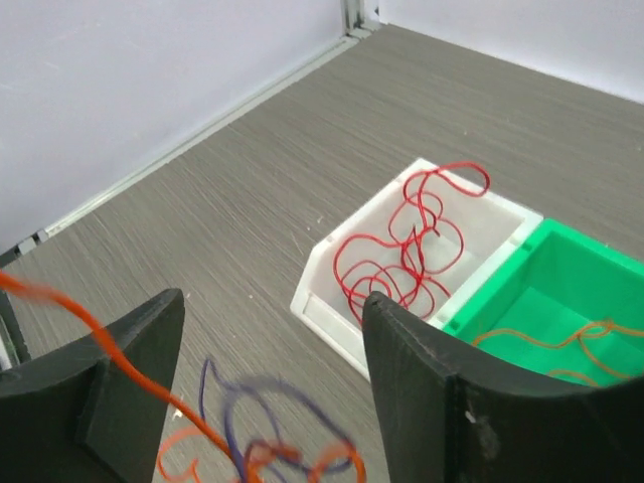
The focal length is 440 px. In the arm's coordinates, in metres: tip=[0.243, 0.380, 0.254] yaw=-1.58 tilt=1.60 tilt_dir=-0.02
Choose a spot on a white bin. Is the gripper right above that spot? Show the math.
White bin: at (495, 221)
Spot straight below the gripper: (339, 478)
Error right in the picture ≈ 0.154 m
Error up in the picture ≈ 0.167 m
Picture right, in the arm's axes = (cos(yaw), sin(yaw)) = (cos(-1.58), sin(-1.58)) = (-0.009, -1.000)
Picture up, in the arm's axes = (-sin(yaw), cos(yaw)) = (1.000, -0.009)
Move = error right × picture right + error up × picture up = 0.154 × (-0.009, -1.000) + 0.167 × (1.000, -0.009) = (0.166, -0.156) m
Target = tip + move = (0.243, 0.380) + (0.166, -0.156) = (0.409, 0.224) m
Length of the move = √(0.166² + (-0.156)²) = 0.228 m
Lined up (within 0.02 m)? 0.228 ≥ 0.02, so no
